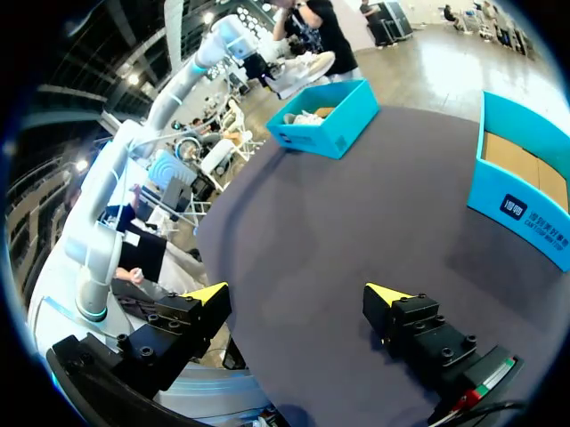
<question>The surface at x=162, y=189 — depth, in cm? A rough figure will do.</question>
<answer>272 centimetres</answer>
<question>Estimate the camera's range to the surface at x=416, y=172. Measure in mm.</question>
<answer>398 millimetres</answer>
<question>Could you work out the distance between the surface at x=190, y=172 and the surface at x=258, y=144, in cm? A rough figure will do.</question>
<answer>135 centimetres</answer>
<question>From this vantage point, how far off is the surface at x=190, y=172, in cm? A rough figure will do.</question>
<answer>292 centimetres</answer>
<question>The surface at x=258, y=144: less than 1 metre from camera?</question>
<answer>no</answer>
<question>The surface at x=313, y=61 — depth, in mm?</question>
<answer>489 millimetres</answer>
